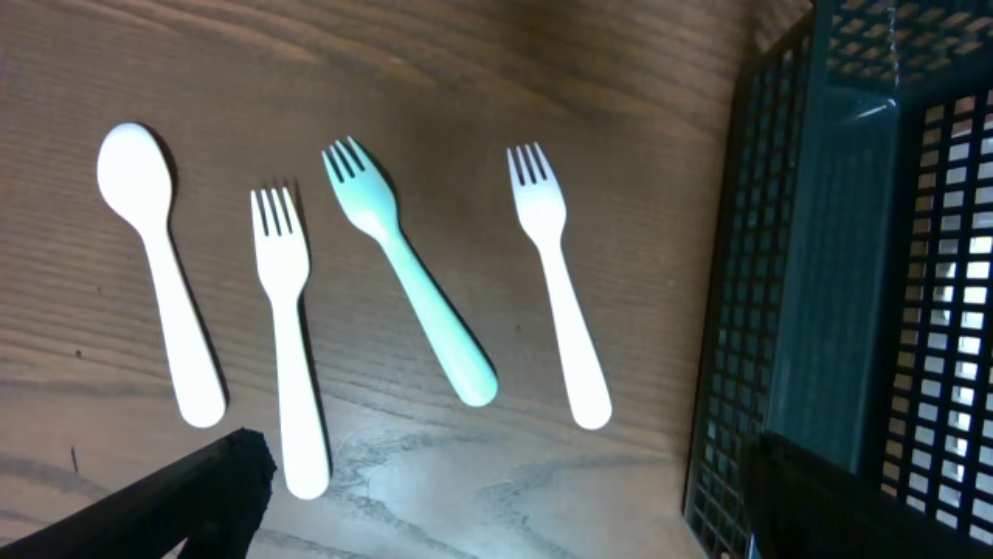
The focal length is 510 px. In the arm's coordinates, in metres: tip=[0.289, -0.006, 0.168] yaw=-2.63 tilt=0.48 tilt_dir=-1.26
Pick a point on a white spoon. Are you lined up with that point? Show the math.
White spoon: at (132, 171)
Spot straight below the gripper: (463, 348)
Gap right in the picture ≈ -0.169 m
Gap up in the picture ≈ 0.089 m
Picture right, in the arm's axes = (cos(yaw), sin(yaw)) = (cos(-2.63), sin(-2.63)) = (-0.872, -0.490)
Picture up, in the arm's axes = (-sin(yaw), cos(yaw)) = (0.490, -0.872)
Move = gap right × picture right + gap up × picture up = -0.169 × (-0.872, -0.490) + 0.089 × (0.490, -0.872) = (0.191, 0.005) m
Target = tip + move = (0.289, -0.006) + (0.191, 0.005) = (0.480, -0.001) m
Length of the move = √(0.191² + 0.005²) = 0.191 m
Lined up (within 0.02 m)? 0.191 ≥ 0.02, so no
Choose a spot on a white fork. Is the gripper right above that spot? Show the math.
White fork: at (281, 256)
Spot straight below the gripper: (463, 348)
Gap right in the picture ≈ -0.095 m
Gap up in the picture ≈ 0.048 m
Picture right, in the arm's axes = (cos(yaw), sin(yaw)) = (cos(-2.63), sin(-2.63)) = (-0.872, -0.490)
Picture up, in the arm's axes = (-sin(yaw), cos(yaw)) = (0.490, -0.872)
Move = gap right × picture right + gap up × picture up = -0.095 × (-0.872, -0.490) + 0.048 × (0.490, -0.872) = (0.106, 0.005) m
Target = tip + move = (0.289, -0.006) + (0.106, 0.005) = (0.395, -0.001) m
Length of the move = √(0.106² + 0.005²) = 0.106 m
Lined up (within 0.02 m)? 0.106 ≥ 0.02, so no
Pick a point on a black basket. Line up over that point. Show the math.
Black basket: at (846, 357)
Spot straight below the gripper: (463, 348)
Gap right in the picture ≈ 0.221 m
Gap up in the picture ≈ -0.005 m
Picture right, in the arm's axes = (cos(yaw), sin(yaw)) = (cos(-2.63), sin(-2.63)) = (-0.872, -0.490)
Picture up, in the arm's axes = (-sin(yaw), cos(yaw)) = (0.490, -0.872)
Move = gap right × picture right + gap up × picture up = 0.221 × (-0.872, -0.490) + (-0.005) × (0.490, -0.872) = (-0.195, -0.104) m
Target = tip + move = (0.289, -0.006) + (-0.195, -0.104) = (0.094, -0.110) m
Length of the move = √((-0.195)² + (-0.104)²) = 0.221 m
Already lined up (within 0.02 m)? 0.221 ≥ 0.02, so no
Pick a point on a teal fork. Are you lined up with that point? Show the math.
Teal fork: at (363, 193)
Spot straight below the gripper: (463, 348)
Gap right in the picture ≈ -0.053 m
Gap up in the picture ≈ 0.080 m
Picture right, in the arm's axes = (cos(yaw), sin(yaw)) = (cos(-2.63), sin(-2.63)) = (-0.872, -0.490)
Picture up, in the arm's axes = (-sin(yaw), cos(yaw)) = (0.490, -0.872)
Move = gap right × picture right + gap up × picture up = -0.053 × (-0.872, -0.490) + 0.080 × (0.490, -0.872) = (0.085, -0.044) m
Target = tip + move = (0.289, -0.006) + (0.085, -0.044) = (0.374, -0.050) m
Length of the move = √(0.085² + (-0.044)²) = 0.096 m
Lined up (within 0.02 m)? 0.096 ≥ 0.02, so no
